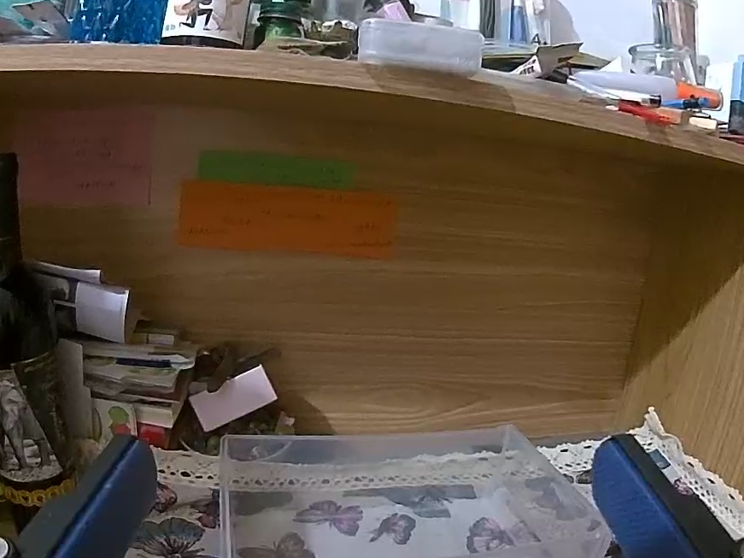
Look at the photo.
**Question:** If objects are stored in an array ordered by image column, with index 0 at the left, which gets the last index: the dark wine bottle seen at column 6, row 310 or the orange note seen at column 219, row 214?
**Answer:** The orange note.

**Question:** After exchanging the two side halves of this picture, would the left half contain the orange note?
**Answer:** No.

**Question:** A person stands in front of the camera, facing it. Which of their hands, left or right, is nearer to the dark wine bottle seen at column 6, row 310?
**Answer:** Right.

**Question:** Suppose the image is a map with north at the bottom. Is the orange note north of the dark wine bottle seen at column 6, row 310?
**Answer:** No.

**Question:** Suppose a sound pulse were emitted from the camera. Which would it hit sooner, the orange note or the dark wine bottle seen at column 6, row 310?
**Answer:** The dark wine bottle.

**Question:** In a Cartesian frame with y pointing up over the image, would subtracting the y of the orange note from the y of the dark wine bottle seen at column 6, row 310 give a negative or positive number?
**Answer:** Negative.

